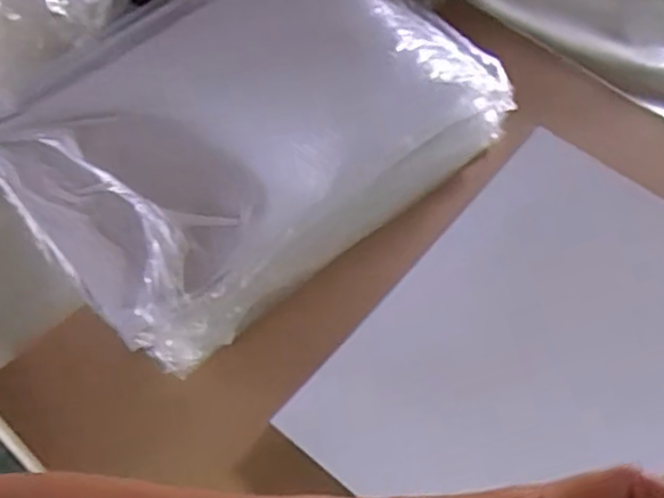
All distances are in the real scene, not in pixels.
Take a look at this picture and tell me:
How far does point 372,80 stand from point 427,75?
46mm

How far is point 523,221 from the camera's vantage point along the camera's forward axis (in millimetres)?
599

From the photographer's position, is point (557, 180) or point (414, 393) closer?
point (414, 393)

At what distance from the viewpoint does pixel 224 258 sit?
0.551 metres

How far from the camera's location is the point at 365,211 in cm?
59.0

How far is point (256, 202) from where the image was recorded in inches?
22.73

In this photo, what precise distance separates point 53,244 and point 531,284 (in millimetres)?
389

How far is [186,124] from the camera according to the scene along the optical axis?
62.6 cm

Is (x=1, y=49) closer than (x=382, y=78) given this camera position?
No

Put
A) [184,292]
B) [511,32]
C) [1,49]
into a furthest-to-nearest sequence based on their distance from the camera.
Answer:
[511,32], [1,49], [184,292]

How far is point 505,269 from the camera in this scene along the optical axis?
0.576 m

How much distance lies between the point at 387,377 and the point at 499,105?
271 mm

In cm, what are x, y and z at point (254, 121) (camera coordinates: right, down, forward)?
(-6.6, -10.9, 60.6)

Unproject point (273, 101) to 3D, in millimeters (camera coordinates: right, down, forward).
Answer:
(-50, -126, 608)

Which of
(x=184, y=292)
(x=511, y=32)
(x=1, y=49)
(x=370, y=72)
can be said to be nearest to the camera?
(x=184, y=292)

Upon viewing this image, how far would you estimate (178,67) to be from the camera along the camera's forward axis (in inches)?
25.58

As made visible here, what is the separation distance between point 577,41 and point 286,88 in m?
0.360

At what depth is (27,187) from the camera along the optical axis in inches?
23.47

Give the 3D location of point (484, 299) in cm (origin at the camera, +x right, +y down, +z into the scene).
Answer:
(12.4, 4.1, 56.7)

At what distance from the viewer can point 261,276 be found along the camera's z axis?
0.547 metres

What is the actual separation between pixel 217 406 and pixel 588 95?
0.485 metres

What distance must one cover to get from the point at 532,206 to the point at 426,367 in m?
0.173

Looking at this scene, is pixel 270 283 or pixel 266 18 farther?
pixel 266 18
